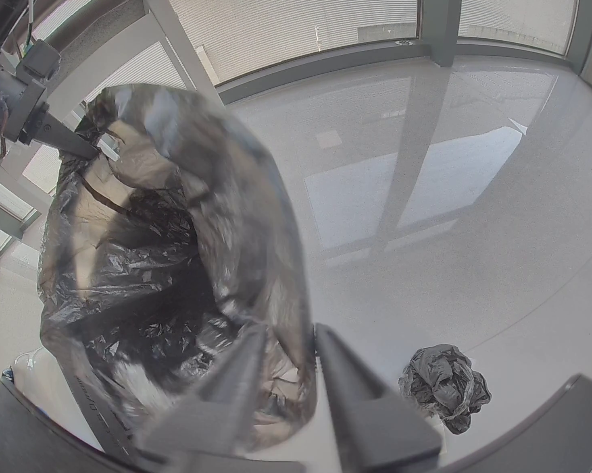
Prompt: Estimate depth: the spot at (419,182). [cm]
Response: It's about 38.6 cm away.

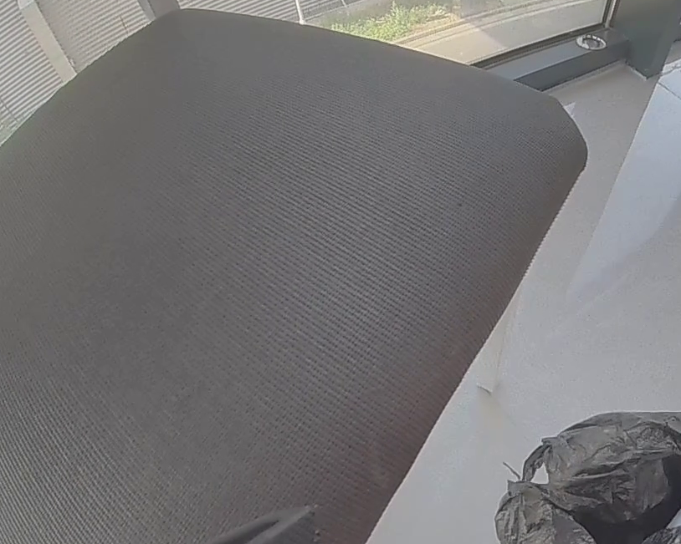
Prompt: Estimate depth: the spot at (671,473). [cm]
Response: It's about 25.9 cm away.

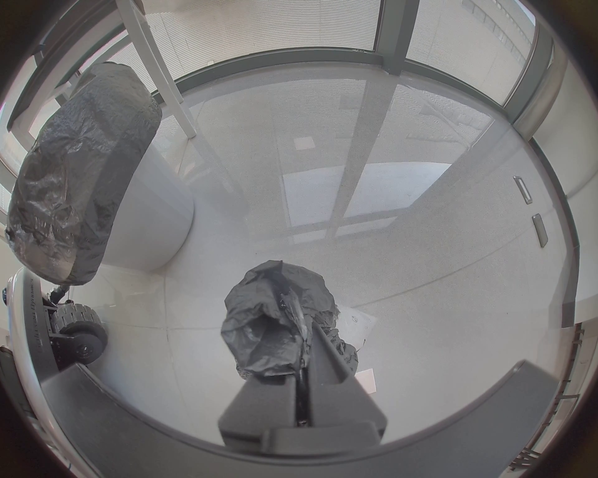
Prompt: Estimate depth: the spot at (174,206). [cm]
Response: It's about 20.2 cm away.

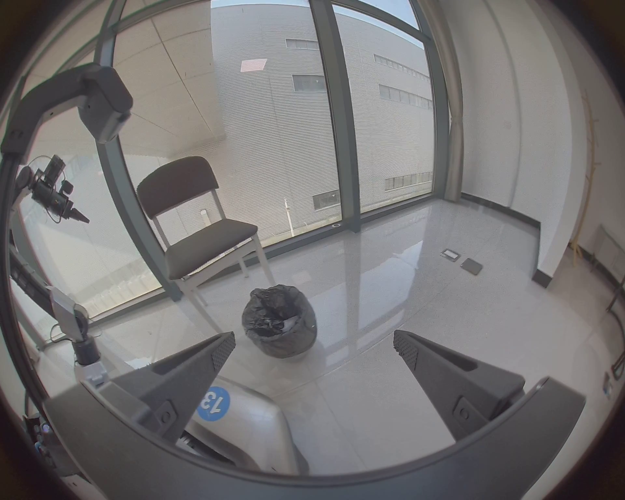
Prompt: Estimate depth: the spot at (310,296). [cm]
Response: It's about 88.1 cm away.

